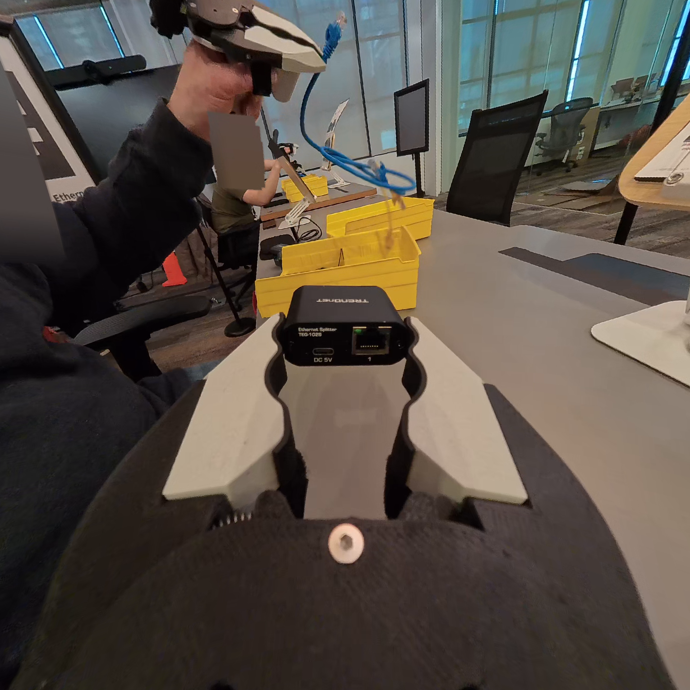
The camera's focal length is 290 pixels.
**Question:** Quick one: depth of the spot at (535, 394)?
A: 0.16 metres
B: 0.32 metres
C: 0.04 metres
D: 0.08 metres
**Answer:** B

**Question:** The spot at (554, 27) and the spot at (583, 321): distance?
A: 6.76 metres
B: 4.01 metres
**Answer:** A

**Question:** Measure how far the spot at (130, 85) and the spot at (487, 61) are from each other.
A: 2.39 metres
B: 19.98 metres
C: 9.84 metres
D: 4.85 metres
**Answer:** D

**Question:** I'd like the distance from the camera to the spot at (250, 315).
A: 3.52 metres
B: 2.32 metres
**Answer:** B

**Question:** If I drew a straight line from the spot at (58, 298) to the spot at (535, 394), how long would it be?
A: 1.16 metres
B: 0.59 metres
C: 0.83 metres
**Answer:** B

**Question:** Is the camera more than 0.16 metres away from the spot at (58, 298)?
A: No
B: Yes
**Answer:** B

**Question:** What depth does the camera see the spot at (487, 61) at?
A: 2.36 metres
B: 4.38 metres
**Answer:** B

